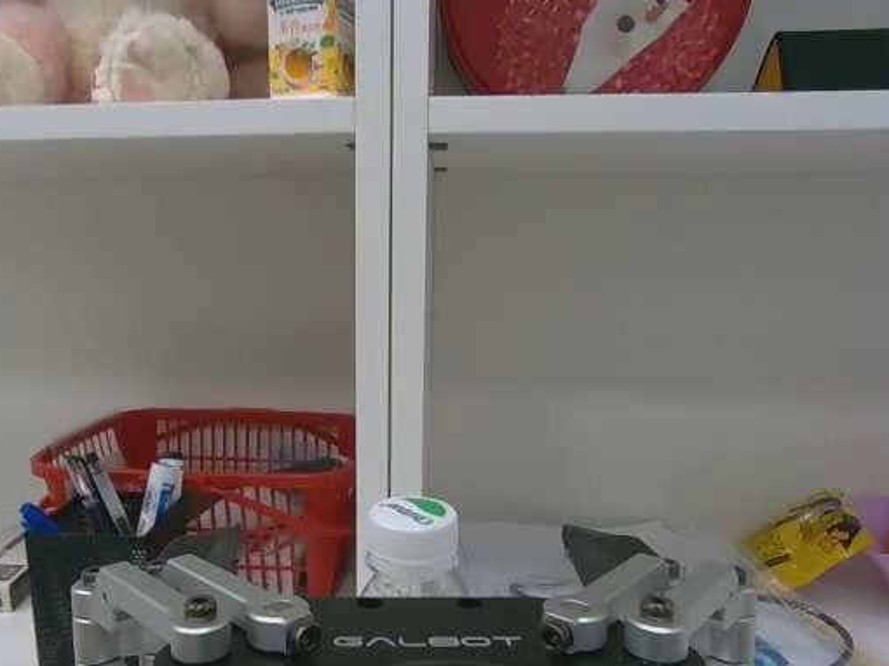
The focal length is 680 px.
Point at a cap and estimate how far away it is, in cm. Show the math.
Position in the image: (410, 529)
Opposite edges: (368, 532), (457, 532)
Span in pixels = 457 - 368 = 89 px
True span ~ 3.0 cm
Distance = focal length * true span / span in pixels = 680 * 3.0 / 89 = 22.9 cm
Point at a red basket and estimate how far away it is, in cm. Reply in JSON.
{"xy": [295, 516], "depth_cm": 46.1}
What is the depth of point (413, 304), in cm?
37.0
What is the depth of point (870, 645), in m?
0.46
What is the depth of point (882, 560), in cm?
48.4
